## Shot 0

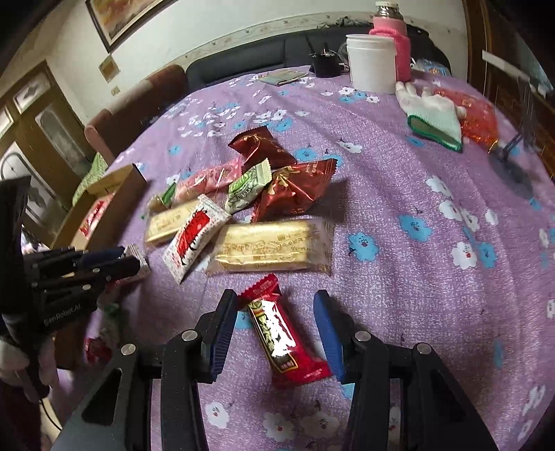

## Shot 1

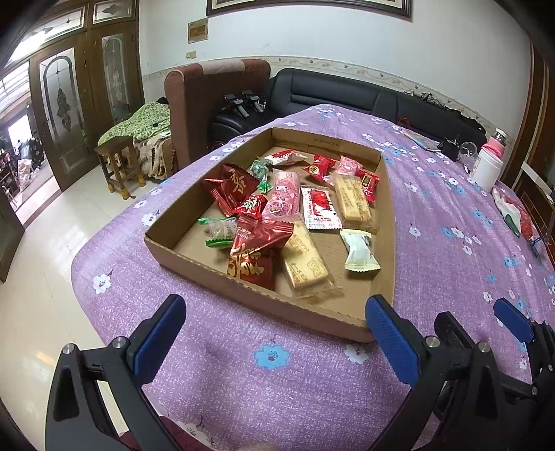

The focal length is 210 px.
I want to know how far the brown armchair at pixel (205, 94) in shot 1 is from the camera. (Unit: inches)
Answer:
The z-distance from the camera to the brown armchair at pixel (205, 94) in shot 1 is 42.3 inches.
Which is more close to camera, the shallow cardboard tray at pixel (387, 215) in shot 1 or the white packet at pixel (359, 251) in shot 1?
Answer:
When the shallow cardboard tray at pixel (387, 215) in shot 1 and the white packet at pixel (359, 251) in shot 1 are compared by distance to the camera, the closer is the white packet.
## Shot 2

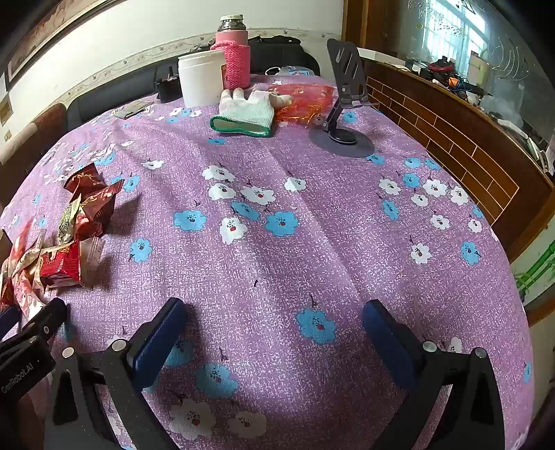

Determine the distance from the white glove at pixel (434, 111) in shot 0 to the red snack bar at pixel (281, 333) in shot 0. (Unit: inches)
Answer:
A straight line from the white glove at pixel (434, 111) in shot 0 to the red snack bar at pixel (281, 333) in shot 0 would be 11.5 inches long.
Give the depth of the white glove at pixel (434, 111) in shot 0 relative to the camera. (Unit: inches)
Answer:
The camera depth at the white glove at pixel (434, 111) in shot 0 is 6.7 inches.
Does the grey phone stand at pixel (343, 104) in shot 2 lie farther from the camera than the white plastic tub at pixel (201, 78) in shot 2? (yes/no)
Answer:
No.
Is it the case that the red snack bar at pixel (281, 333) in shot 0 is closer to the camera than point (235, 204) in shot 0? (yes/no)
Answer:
Yes.
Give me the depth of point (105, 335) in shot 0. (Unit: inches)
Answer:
Point (105, 335) in shot 0 lies at roughly 5.4 inches from the camera.
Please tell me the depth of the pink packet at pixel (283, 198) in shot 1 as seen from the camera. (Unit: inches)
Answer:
Judging by eye, the pink packet at pixel (283, 198) in shot 1 is 9.1 inches from the camera.
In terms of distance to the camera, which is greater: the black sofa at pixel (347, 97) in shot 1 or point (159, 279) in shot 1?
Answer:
Of the two, the black sofa at pixel (347, 97) in shot 1 and point (159, 279) in shot 1, the farther is the black sofa at pixel (347, 97) in shot 1.
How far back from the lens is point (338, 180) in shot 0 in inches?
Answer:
Along the camera's viewing axis, point (338, 180) in shot 0 is 6.8 inches out.
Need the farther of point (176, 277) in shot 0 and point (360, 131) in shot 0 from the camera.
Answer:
Of point (176, 277) in shot 0 and point (360, 131) in shot 0, the camera is farther from point (360, 131) in shot 0.
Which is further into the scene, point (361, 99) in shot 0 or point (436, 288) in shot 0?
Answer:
Looking at point (361, 99) in shot 0 and point (436, 288) in shot 0, the one further back is point (361, 99) in shot 0.
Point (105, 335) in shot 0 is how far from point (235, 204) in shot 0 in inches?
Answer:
Measured point to point, point (235, 204) in shot 0 and point (105, 335) in shot 0 are 7.1 inches apart.
